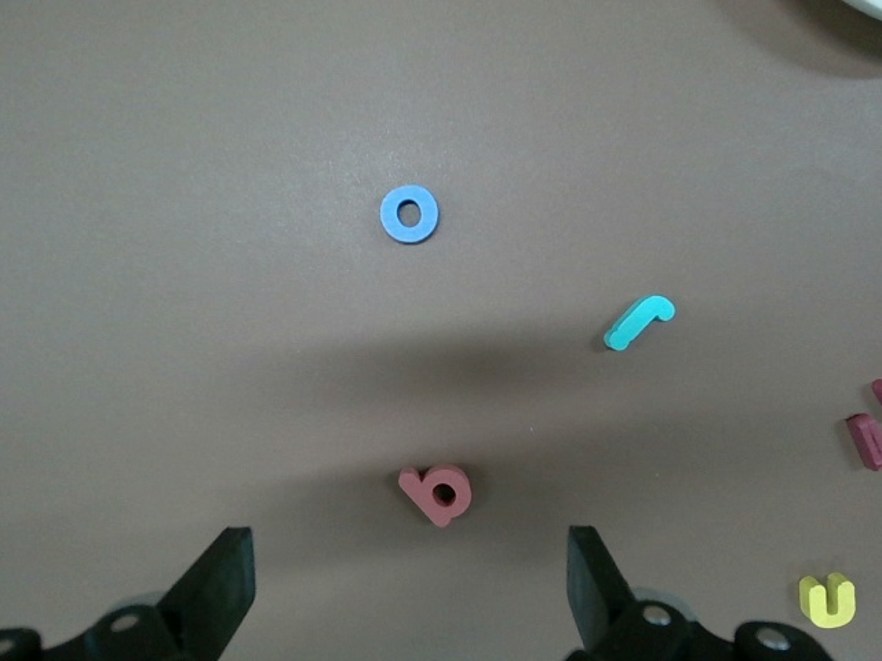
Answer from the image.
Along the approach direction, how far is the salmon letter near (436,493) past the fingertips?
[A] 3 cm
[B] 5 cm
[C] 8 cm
C

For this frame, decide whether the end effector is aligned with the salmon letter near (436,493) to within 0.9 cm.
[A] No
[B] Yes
A

